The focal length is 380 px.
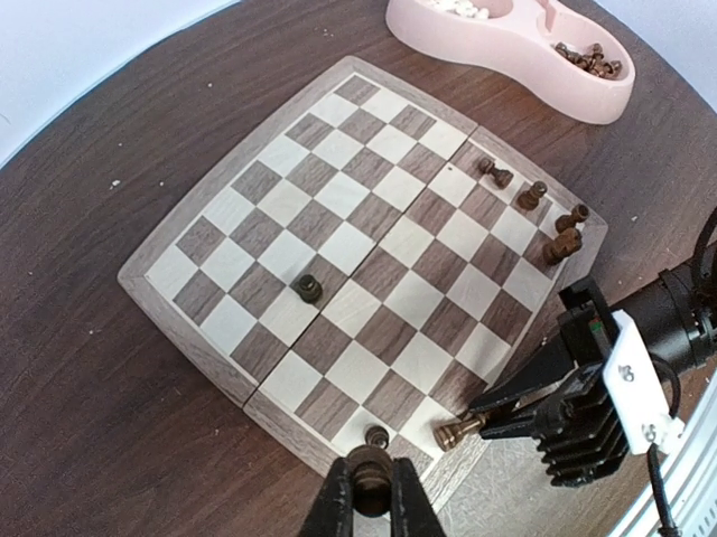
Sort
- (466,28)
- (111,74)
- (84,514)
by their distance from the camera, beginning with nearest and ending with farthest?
1. (84,514)
2. (466,28)
3. (111,74)

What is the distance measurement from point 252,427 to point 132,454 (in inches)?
4.15

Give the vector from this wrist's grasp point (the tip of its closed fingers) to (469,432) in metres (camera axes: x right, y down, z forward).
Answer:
(0.063, 0.044, 0.126)

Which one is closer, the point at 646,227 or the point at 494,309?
the point at 494,309

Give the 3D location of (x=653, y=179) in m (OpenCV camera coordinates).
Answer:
(0.316, -0.111, 0.327)

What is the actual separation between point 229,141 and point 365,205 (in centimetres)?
15.1

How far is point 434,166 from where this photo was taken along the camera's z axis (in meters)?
0.282

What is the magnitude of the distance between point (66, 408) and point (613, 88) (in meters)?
0.598

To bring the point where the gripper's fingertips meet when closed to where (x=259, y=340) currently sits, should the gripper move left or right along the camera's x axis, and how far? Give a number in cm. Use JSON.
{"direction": "left", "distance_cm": 7.3}

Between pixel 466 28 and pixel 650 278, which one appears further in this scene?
pixel 466 28

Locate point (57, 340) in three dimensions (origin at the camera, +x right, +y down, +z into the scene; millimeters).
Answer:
(-274, 54, 252)

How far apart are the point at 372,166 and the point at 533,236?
135mm

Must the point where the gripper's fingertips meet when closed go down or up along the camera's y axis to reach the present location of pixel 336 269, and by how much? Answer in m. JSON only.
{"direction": "up", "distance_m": 0.060}

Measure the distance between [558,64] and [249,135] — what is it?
0.308m

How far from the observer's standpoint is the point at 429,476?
218mm

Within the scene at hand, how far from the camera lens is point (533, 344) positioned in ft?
0.805

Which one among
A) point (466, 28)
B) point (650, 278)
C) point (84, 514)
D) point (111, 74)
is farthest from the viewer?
point (111, 74)

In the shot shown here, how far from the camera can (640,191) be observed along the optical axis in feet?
1.051

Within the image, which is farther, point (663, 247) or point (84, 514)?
point (663, 247)

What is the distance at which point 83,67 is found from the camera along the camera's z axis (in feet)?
1.070

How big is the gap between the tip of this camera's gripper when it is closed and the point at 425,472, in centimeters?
14.8

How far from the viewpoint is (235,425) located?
24.4 centimetres

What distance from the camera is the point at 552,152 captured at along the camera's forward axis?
325mm

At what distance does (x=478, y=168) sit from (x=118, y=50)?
0.456 m

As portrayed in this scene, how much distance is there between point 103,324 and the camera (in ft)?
0.849

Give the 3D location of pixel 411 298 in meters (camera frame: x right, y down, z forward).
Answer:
(0.029, 0.013, 0.251)

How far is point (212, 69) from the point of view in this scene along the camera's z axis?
1.120ft
